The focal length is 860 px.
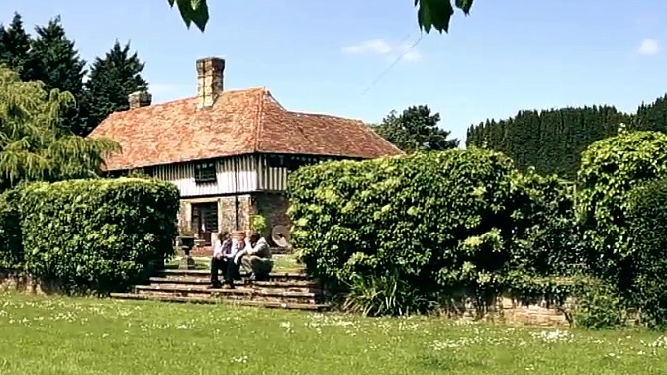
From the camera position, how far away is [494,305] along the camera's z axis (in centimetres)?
1484

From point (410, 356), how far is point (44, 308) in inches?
368

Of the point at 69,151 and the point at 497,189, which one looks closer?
the point at 497,189

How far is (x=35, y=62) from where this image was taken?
46.5 m

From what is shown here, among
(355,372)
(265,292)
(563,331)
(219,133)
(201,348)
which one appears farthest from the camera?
(219,133)

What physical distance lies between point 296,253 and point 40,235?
23.2ft

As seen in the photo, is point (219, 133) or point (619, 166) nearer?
point (619, 166)

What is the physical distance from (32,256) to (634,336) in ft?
48.0

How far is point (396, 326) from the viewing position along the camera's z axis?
13.4 metres

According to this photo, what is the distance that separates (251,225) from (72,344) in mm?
24045

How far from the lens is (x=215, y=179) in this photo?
37.8 m

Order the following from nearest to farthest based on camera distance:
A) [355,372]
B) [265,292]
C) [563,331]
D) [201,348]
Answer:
[355,372]
[201,348]
[563,331]
[265,292]

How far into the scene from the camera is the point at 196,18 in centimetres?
307

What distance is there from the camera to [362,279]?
629 inches

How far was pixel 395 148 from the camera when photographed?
42.8 m

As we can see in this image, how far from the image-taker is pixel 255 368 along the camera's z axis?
876 cm

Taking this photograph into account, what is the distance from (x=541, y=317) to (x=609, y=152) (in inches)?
112

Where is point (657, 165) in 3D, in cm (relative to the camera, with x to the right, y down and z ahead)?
(466, -29, 1313)

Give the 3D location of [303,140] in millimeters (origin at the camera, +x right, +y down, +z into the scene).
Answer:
(-1364, -2081, 38513)

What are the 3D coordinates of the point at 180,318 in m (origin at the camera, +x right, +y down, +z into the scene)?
(-2.58, 2.20, 14.35)

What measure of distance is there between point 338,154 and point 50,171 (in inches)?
649

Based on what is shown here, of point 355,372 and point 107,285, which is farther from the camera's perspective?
point 107,285

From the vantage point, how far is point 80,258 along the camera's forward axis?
783 inches
